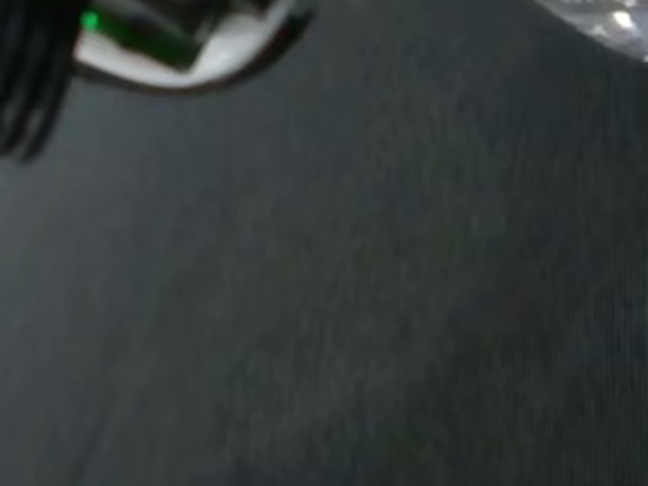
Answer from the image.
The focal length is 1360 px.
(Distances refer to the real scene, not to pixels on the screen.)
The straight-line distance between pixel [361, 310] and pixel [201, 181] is 7.6 cm.
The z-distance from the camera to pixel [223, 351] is 20.2 cm.
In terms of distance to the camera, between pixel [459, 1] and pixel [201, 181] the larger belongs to pixel [201, 181].
